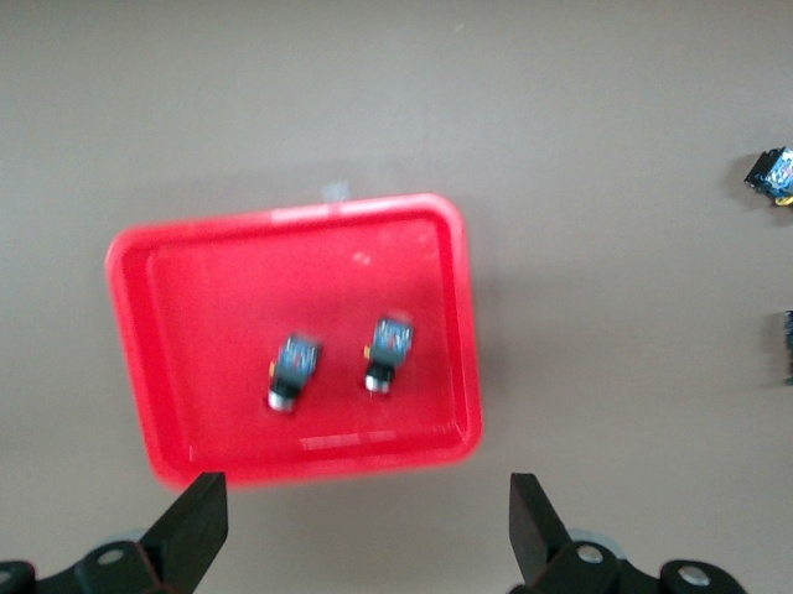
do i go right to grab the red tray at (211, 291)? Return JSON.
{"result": false}

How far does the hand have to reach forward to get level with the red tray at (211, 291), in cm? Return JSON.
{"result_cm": 31.4}

